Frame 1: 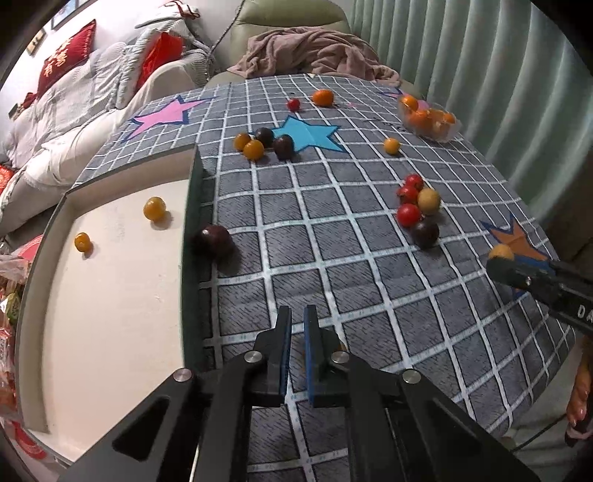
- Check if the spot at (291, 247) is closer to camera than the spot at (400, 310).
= No
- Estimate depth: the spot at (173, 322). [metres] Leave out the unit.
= 0.133
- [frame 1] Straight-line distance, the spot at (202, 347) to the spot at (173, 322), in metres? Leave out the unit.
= 0.029
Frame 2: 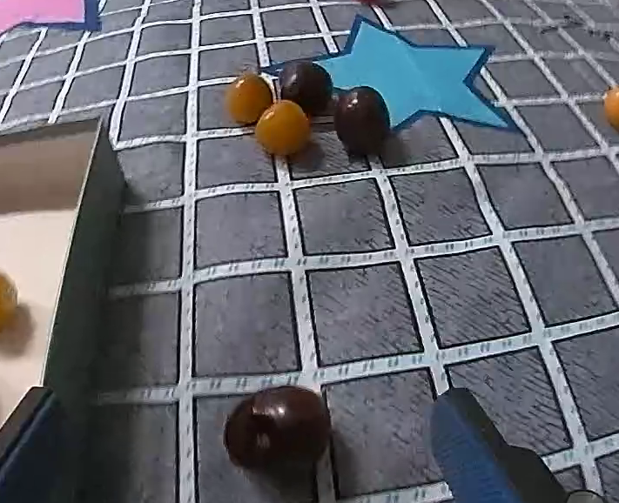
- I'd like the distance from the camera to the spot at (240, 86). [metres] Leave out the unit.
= 0.234
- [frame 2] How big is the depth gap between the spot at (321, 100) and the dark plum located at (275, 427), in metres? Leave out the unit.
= 0.108
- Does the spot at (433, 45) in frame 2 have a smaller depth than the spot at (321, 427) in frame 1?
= No
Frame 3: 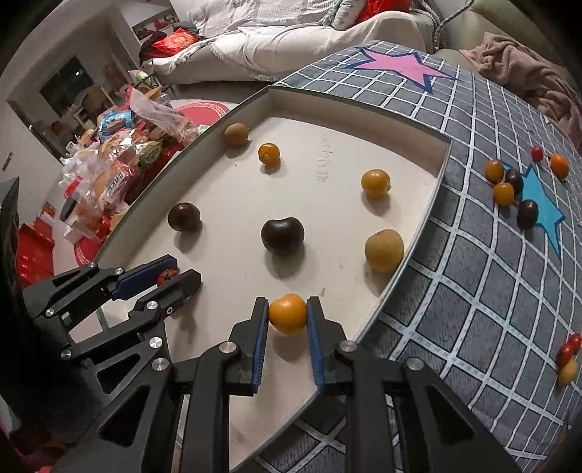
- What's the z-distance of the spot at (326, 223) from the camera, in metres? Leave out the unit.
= 0.157
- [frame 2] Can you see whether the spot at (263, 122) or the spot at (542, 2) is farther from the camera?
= spot at (542, 2)
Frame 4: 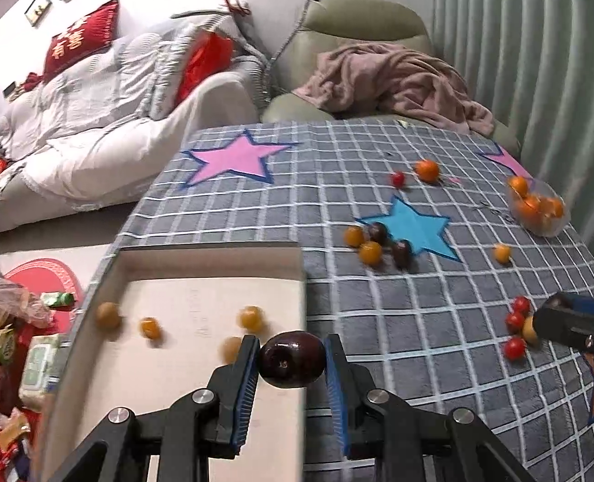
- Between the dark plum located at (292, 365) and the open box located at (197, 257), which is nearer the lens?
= dark plum
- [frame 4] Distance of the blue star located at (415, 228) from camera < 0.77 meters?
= Yes
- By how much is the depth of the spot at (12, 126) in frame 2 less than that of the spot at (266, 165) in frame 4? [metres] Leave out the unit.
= 0.197
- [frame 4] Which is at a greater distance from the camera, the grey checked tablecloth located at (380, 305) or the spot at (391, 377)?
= grey checked tablecloth located at (380, 305)
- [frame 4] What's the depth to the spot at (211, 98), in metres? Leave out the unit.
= 0.828
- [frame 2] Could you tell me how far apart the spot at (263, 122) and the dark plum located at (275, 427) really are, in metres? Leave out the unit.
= 0.133
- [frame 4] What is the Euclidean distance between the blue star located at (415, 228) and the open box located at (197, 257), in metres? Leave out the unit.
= 0.254
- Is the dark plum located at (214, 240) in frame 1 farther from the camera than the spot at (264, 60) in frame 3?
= No
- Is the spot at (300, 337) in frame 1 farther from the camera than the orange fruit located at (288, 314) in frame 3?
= Yes
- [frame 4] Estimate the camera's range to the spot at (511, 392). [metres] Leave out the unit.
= 0.167
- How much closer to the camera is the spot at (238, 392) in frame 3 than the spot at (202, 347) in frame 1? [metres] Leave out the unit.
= 0.060
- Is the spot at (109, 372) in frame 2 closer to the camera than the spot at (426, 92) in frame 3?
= Yes
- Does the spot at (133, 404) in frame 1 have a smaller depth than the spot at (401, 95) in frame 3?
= Yes
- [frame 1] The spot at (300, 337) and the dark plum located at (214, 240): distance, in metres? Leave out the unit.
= 0.088
